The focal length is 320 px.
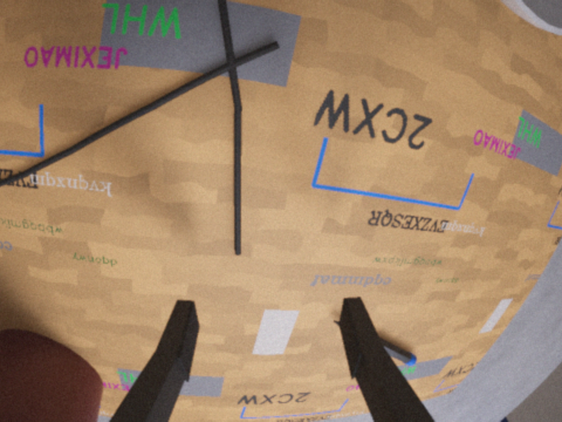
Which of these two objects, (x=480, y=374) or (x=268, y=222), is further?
(x=480, y=374)

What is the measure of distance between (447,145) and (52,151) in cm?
17.7

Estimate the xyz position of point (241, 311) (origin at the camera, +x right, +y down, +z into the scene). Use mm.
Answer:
(-20, 53, 161)

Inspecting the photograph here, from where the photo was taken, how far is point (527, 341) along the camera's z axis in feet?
0.97

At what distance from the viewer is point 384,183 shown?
5.56 inches

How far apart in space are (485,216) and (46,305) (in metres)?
0.26

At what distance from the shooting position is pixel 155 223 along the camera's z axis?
0.13 metres

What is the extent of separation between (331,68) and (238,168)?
53mm

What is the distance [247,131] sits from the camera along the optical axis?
0.389 ft

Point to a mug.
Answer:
(26, 383)

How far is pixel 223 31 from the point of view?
9.7 cm

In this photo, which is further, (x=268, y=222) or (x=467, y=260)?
(x=467, y=260)

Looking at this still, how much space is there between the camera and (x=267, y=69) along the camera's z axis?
0.11 m

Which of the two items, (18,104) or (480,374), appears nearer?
(18,104)

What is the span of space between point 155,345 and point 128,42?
0.513 ft

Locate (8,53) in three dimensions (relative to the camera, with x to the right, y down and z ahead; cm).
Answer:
(-10.5, -6.2, 8.1)

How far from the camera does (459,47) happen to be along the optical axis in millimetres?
116

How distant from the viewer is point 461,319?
8.45 inches
